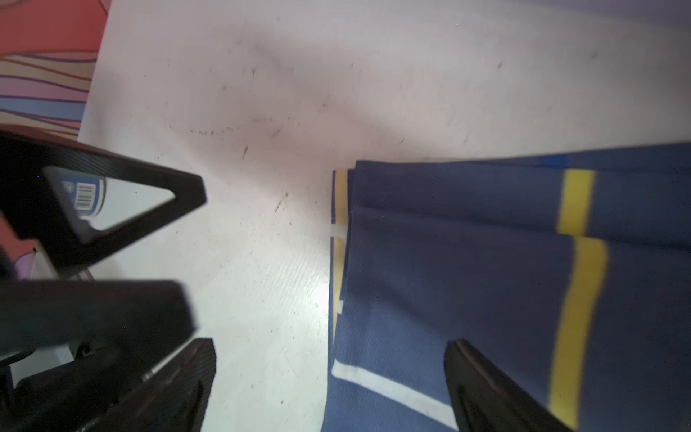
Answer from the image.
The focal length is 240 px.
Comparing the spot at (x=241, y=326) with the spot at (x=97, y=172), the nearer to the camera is the spot at (x=97, y=172).
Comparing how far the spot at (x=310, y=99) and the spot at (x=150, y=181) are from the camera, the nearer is the spot at (x=150, y=181).
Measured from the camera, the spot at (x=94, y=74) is 0.346m away.
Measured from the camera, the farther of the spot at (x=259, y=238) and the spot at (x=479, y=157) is the spot at (x=259, y=238).
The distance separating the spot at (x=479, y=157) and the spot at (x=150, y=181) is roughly 0.181m.
